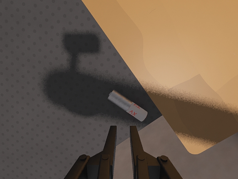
Q: Estimate the extra distance from the camera to the point at (179, 153) compared with the battery near (127, 105). A rough figure will do. Write numbers in words.
A: three hundred ten millimetres
Q: please estimate depth for the point at (224, 24)
A rough figure will do. Write numbers in words.
A: one hundred eighty millimetres
Q: In terms of depth, which comes first from the camera: the point at (125, 153) or the point at (54, 115)?
A: the point at (54, 115)
Q: does the point at (235, 45) exceed 300 millimetres in distance from the camera
A: no
Q: Could you estimate how far the point at (43, 28) is from the camera? A rough figure will do. Write numbers in words.
A: one hundred ninety-eight millimetres
Q: Using depth, how far is the battery near (127, 105) from the point at (224, 24)? A rough figure will do. Write numbers in words.
A: one hundred eighty-three millimetres
Q: Can you tell how far the point at (195, 93) is from the camera? A rough figure will do. Write numbers in words.
A: one hundred ninety-nine millimetres
